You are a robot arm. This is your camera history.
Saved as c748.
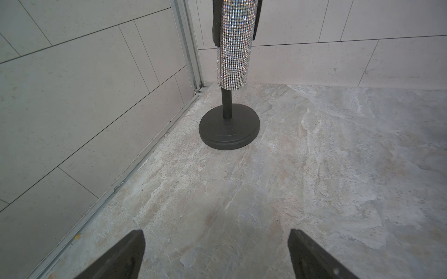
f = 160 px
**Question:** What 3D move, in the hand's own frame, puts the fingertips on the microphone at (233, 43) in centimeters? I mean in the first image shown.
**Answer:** 1.6 cm right, 10.3 cm up and 11.9 cm forward.

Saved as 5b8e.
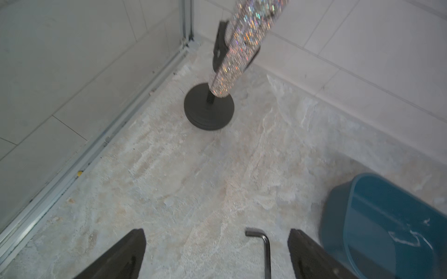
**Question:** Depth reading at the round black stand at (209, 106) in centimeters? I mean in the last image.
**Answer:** 33.0 cm.

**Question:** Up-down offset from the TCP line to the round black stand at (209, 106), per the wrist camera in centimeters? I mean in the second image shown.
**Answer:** 1.0 cm up.

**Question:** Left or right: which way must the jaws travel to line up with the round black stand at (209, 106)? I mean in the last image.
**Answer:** Left.

